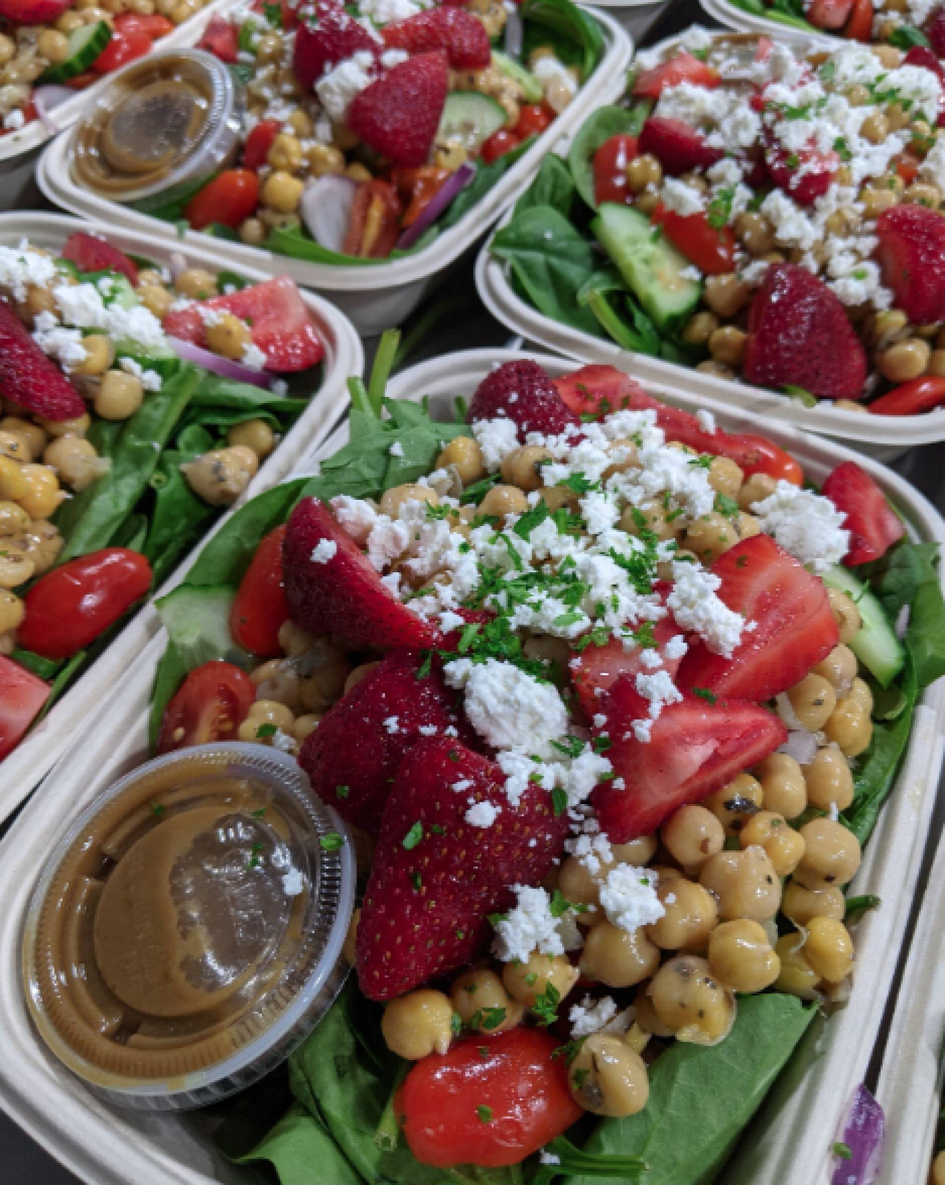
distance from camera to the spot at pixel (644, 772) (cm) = 21
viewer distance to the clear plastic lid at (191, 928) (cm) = 21
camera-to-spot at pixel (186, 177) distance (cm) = 37
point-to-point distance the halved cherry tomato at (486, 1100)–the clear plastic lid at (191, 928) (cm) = 6
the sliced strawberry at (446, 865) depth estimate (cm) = 20
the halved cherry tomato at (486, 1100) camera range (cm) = 20
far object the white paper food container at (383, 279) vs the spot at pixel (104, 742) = white paper food container at (383, 279)
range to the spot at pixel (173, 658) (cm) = 26
